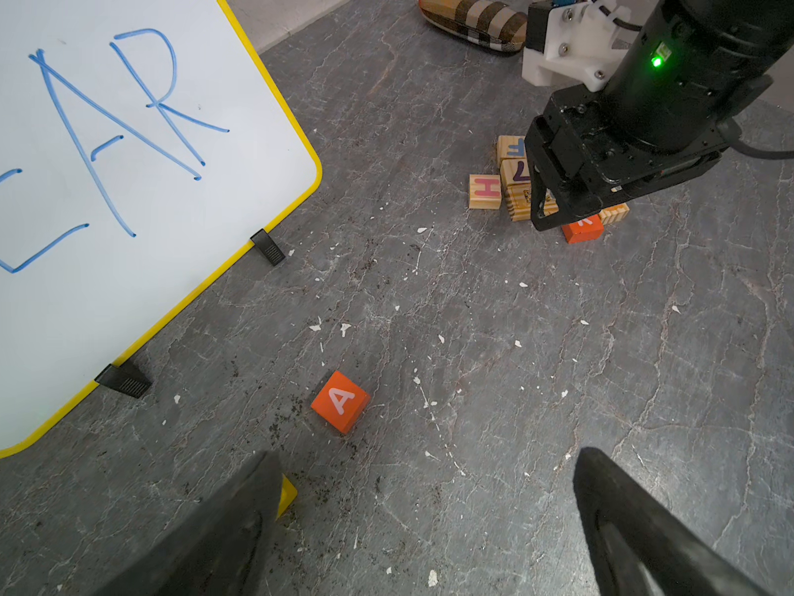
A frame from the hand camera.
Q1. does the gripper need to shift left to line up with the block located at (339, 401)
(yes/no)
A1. Yes

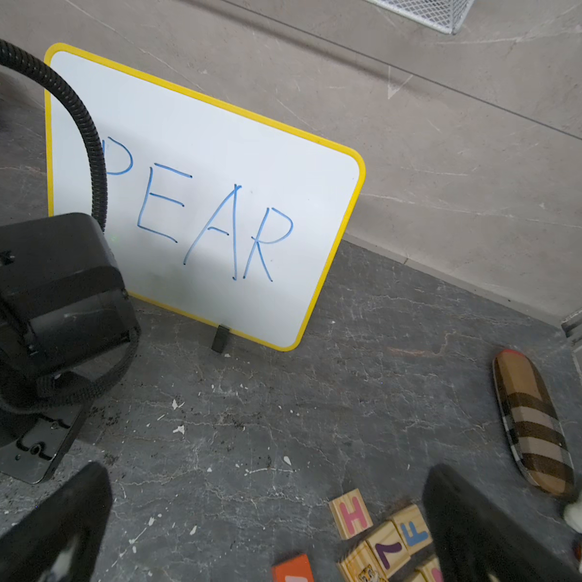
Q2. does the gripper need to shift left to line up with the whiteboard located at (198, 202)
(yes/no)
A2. Yes

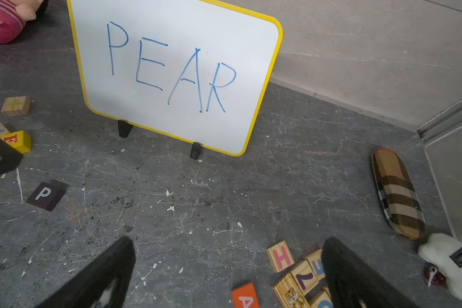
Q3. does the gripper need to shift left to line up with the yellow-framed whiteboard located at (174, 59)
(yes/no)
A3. Yes

